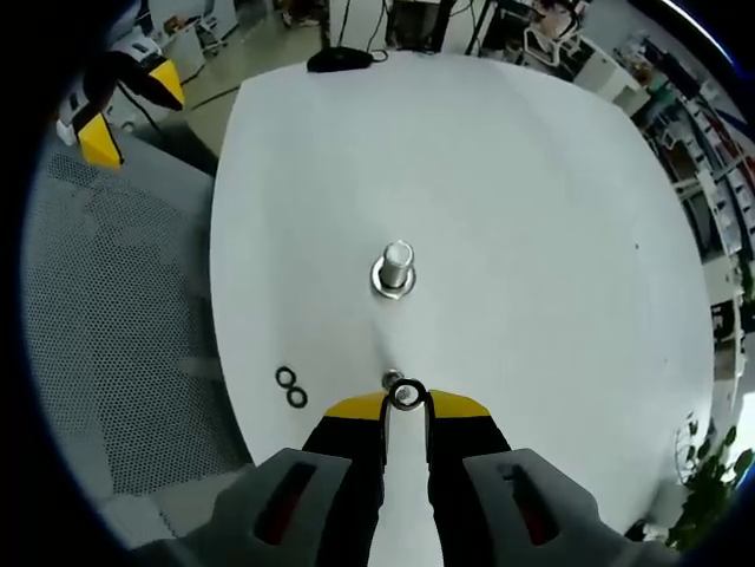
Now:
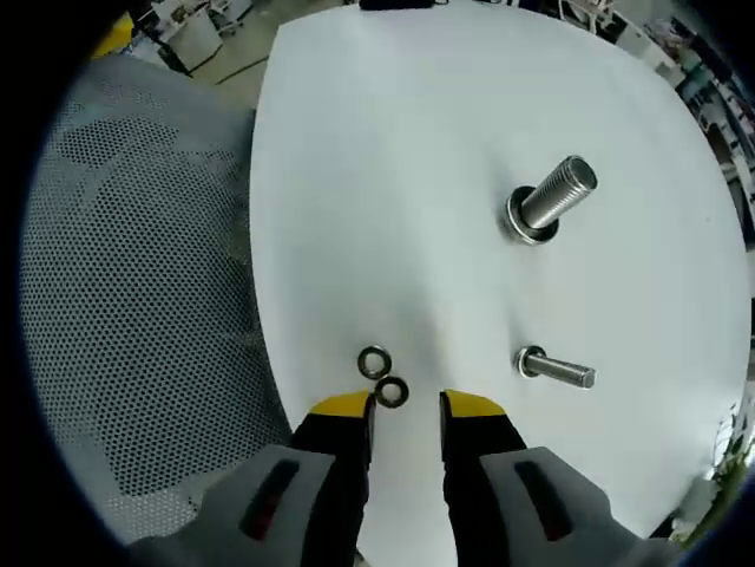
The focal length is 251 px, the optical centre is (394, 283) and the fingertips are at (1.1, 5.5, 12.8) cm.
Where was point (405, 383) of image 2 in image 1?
[305, 392]
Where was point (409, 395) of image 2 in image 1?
[309, 401]
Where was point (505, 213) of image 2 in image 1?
[371, 277]
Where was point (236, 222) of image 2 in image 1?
[200, 265]
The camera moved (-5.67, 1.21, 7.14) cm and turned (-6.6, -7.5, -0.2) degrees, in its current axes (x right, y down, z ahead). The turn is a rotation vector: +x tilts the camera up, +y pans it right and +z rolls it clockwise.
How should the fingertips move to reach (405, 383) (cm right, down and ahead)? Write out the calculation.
Match in image 1: (305, 392)
Lens distortion: too large to triangulate
Estimated depth ≈ 13.7 cm
Right of the camera ≈ 0.6 cm
Down from the camera ≈ 5.8 cm
Offset = (right, down, depth) − fingertips = (0.6, 5.8, 13.7) − (1.1, 5.5, 12.8) = (-0.5, 0.3, 0.9) cm
Between the fingers? maybe
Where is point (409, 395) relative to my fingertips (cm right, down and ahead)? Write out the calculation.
Match in image 1: (309, 401)
Lens distortion: too large to triangulate
Estimated depth ≈ 13.7 cm
Right of the camera ≈ 0.9 cm
Down from the camera ≈ 6.6 cm
Offset = (right, down, depth) − fingertips = (0.9, 6.6, 13.7) − (1.1, 5.5, 12.8) = (-0.2, 1.1, 0.9) cm
Between the fingers? maybe
